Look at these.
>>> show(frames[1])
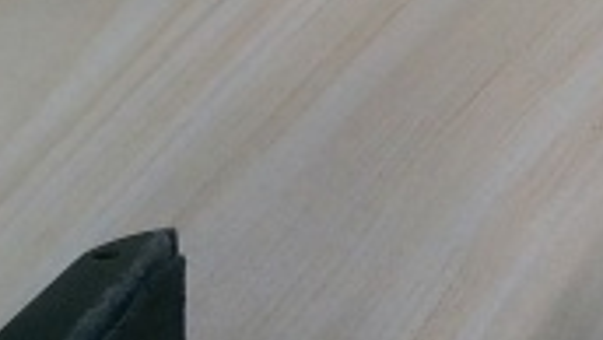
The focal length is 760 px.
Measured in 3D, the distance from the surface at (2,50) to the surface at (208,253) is 0.06 m.
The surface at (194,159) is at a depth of 0.15 m.
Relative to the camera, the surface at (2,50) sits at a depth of 0.16 m.
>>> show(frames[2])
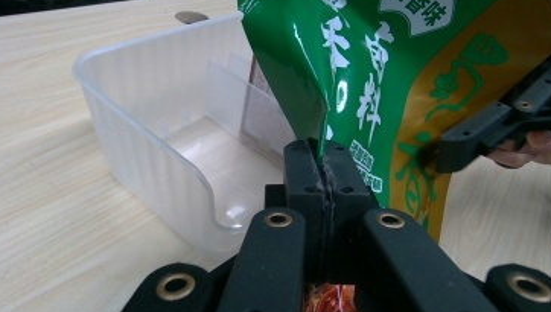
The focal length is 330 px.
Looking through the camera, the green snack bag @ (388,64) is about 0.15 m away.
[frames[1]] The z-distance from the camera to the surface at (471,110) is 0.15 m.
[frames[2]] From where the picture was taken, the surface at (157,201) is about 0.22 m away.
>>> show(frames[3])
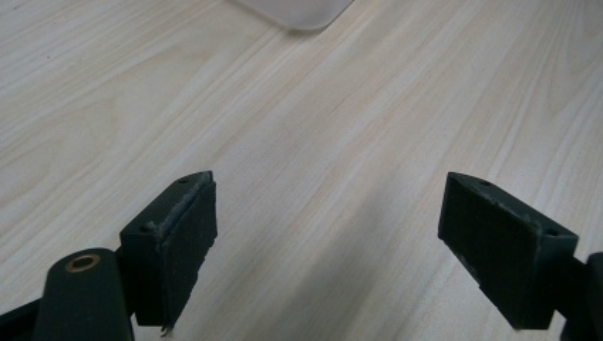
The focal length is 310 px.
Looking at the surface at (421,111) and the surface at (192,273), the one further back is the surface at (421,111).
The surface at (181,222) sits 0.07 m from the camera.
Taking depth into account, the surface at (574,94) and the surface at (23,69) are 0.30 m apart.
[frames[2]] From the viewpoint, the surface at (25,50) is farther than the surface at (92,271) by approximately 0.14 m.
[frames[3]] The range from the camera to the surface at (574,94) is 0.18 m.
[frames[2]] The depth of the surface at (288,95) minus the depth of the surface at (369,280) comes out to 0.05 m.
